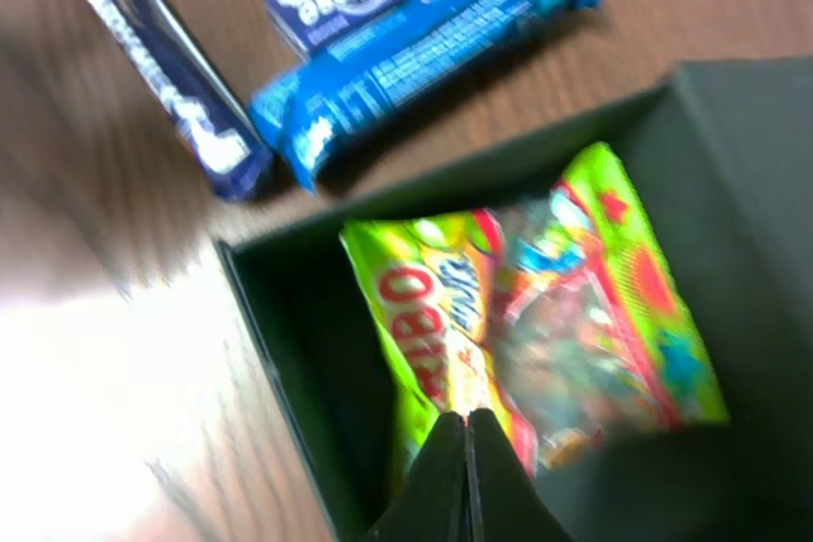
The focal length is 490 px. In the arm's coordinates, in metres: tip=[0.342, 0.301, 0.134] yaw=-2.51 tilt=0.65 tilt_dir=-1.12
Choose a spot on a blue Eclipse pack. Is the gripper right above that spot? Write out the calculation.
Blue Eclipse pack: at (337, 95)
Spot straight below the gripper: (424, 407)
Gap right in the picture ≈ -0.042 m
Gap up in the picture ≈ 0.132 m
Picture right, in the arm's axes = (cos(yaw), sin(yaw)) = (cos(-2.51), sin(-2.51)) = (-0.807, -0.590)
Picture up, in the arm's axes = (-sin(yaw), cos(yaw)) = (0.590, -0.807)
Move = gap right × picture right + gap up × picture up = -0.042 × (-0.807, -0.590) + 0.132 × (0.590, -0.807) = (0.112, -0.082) m
New position = tip + move = (0.342, 0.301) + (0.112, -0.082) = (0.454, 0.219) m
Distance to move = √(0.112² + (-0.082)²) = 0.139 m
Lined up (within 0.02 m)? 0.139 ≥ 0.02, so no
